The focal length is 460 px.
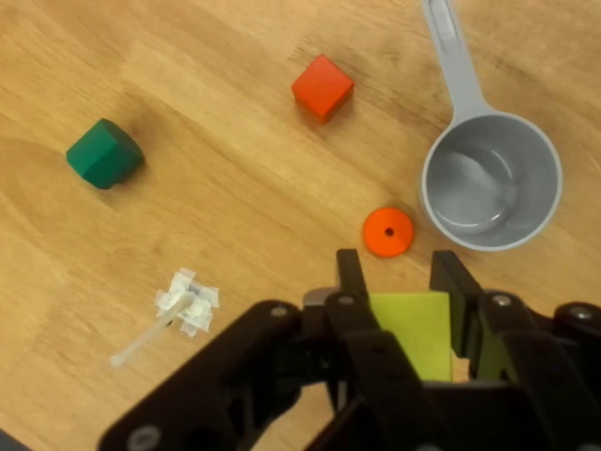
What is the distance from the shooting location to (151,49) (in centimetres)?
36.4

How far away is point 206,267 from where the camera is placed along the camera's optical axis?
365 mm

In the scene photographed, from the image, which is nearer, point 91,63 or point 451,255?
point 451,255

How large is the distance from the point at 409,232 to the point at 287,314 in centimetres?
23.8

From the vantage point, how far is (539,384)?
0.085 meters

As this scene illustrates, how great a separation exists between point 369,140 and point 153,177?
0.564 feet

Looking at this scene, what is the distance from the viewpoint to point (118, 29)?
1.200 feet

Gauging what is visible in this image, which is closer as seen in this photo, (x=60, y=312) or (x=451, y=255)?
(x=451, y=255)

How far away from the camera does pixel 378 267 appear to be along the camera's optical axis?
352 millimetres

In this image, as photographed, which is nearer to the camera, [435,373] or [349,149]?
[435,373]

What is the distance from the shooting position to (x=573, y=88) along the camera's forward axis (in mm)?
335

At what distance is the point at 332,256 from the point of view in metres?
0.355

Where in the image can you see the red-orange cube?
(322,88)

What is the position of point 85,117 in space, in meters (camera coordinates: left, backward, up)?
(0.171, -0.370, 0.086)

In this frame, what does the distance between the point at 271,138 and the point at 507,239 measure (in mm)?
185

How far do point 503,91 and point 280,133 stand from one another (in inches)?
6.70

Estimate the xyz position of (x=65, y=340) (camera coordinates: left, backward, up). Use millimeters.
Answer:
(191, -377, -93)

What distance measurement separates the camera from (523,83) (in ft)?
1.111

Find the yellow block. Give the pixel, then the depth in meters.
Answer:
[414,332], 0.143 meters
